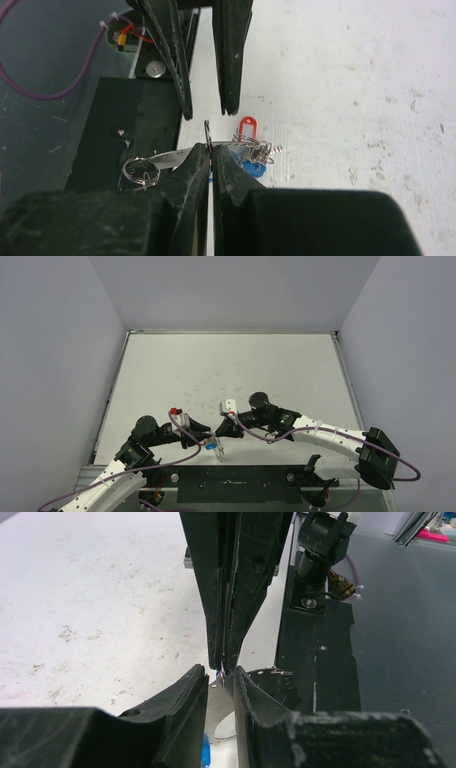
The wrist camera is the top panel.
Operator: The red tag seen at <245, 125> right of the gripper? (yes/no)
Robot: yes
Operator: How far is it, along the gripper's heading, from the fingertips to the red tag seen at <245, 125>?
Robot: Something like 12.7 cm.
